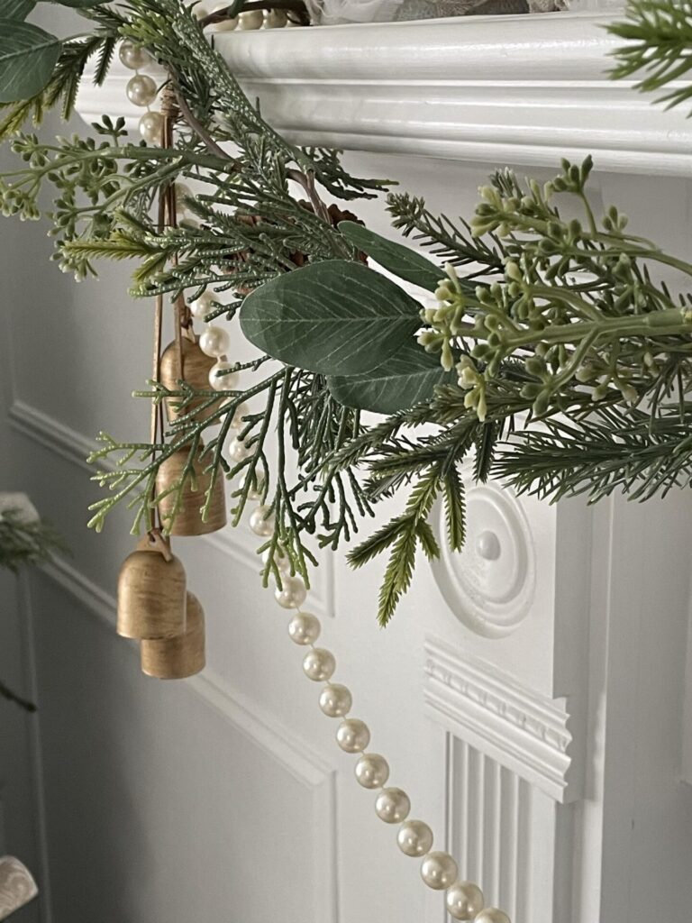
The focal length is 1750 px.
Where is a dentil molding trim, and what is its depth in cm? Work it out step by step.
Position in the image: (504, 719)
Edges: (426, 656), (581, 781)
Span in pixels = sqrt((581 - 426)^2 + (781 - 656)^2) = 199 px
Real span: about 14.8 cm
Depth = focal length * real span / span in pixels = 1750 * 14.8 / 199 = 130.2 cm
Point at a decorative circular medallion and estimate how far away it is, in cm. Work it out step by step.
Position in the image: (490, 563)
Edges: (487, 637), (492, 484)
Span in pixels = sqrt((492 - 487)^2 + (637 - 484)^2) = 153 px
Real span: about 11.2 cm
Depth = focal length * real span / span in pixels = 1750 * 11.2 / 153 = 128.1 cm
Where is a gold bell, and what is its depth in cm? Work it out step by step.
Position in the image: (151, 591)
Edges: (149, 638), (154, 533)
Span in pixels = sqrt((154 - 149)^2 + (638 - 533)^2) = 105 px
Real span: about 6.9 cm
Depth = focal length * real span / span in pixels = 1750 * 6.9 / 105 = 115.0 cm
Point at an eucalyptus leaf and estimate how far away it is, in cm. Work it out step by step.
Position in the image: (331, 318)
Edges: (240, 318), (417, 318)
Span in pixels = 417 - 240 = 177 px
Real span: about 8.0 cm
Depth = focal length * real span / span in pixels = 1750 * 8.0 / 177 = 79.1 cm
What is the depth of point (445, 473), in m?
0.847
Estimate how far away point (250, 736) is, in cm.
188.1
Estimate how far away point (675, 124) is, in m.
0.799
